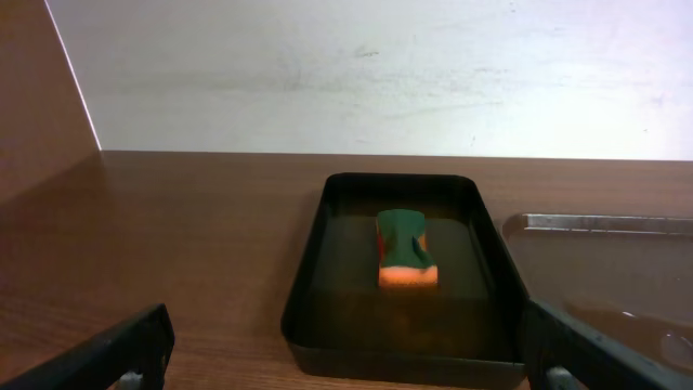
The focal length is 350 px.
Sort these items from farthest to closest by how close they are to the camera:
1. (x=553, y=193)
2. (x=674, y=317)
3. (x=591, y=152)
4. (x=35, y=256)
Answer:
1. (x=591, y=152)
2. (x=553, y=193)
3. (x=35, y=256)
4. (x=674, y=317)

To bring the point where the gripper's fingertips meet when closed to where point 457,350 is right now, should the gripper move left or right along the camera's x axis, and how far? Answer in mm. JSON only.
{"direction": "right", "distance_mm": 88}

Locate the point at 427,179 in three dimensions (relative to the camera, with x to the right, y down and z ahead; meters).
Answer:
(0.102, -0.022, 0.455)

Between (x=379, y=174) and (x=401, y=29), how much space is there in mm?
232

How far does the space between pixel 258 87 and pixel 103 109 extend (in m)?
0.302

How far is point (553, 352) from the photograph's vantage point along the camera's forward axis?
0.261ft

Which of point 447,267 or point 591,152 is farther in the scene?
point 591,152

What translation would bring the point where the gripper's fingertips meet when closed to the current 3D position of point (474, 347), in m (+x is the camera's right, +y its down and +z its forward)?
(0.102, 0.087, 0.184)

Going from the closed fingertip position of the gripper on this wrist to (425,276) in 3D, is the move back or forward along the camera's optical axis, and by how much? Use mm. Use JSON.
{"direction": "forward", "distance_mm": 234}

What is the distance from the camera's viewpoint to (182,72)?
0.589 m

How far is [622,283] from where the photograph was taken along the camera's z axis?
13.27 inches

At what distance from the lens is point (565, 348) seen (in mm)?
75

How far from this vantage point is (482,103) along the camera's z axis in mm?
566

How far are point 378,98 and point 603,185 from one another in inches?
14.26

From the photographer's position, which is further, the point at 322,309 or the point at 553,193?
the point at 553,193

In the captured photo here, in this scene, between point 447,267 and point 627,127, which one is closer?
point 447,267

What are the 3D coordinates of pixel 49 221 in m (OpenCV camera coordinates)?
(-0.395, 0.034, 0.460)

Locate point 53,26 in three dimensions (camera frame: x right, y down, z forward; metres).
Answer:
(-0.491, -0.283, 0.581)

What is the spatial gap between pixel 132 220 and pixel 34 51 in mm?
351

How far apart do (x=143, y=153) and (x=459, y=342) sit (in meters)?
0.634

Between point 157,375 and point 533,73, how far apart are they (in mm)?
606

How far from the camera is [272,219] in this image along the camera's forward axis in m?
0.452

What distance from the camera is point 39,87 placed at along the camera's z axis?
1.840 ft

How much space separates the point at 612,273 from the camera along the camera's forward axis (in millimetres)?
349

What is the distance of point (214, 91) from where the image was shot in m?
0.600

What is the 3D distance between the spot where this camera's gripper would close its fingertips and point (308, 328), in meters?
0.222

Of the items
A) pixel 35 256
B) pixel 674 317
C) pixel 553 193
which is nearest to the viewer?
pixel 674 317
